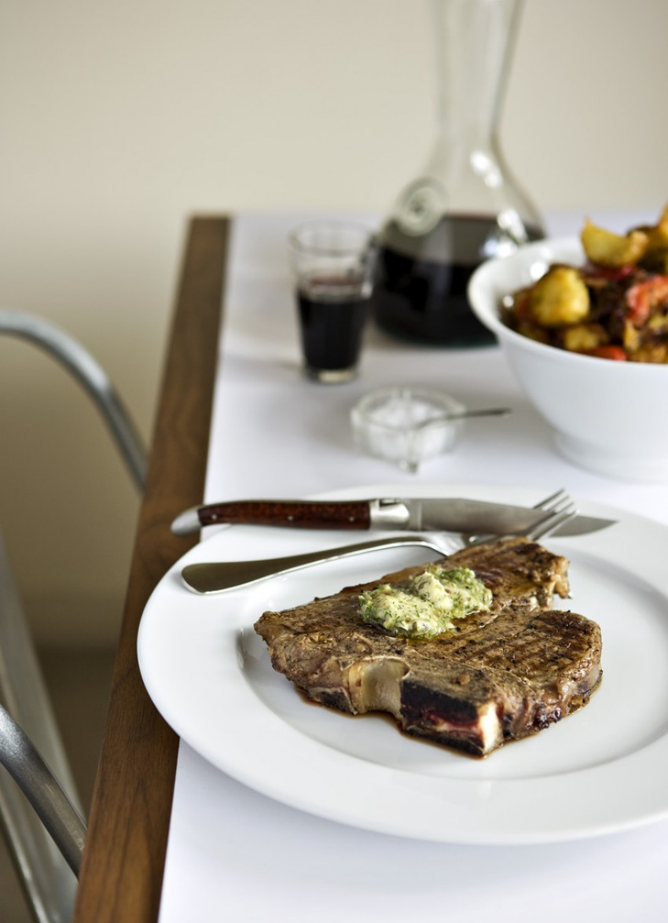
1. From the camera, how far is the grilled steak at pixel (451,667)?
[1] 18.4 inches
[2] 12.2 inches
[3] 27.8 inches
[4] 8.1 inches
[3]
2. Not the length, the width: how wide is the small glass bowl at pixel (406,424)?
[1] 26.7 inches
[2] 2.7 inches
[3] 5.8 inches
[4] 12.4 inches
[2]
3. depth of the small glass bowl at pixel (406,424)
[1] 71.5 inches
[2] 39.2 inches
[2]
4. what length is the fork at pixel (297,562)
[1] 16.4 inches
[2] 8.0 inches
[2]
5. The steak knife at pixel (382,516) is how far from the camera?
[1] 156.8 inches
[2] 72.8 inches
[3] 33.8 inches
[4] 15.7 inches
[3]
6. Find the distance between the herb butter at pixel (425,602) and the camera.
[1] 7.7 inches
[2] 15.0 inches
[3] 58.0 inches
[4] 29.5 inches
[4]
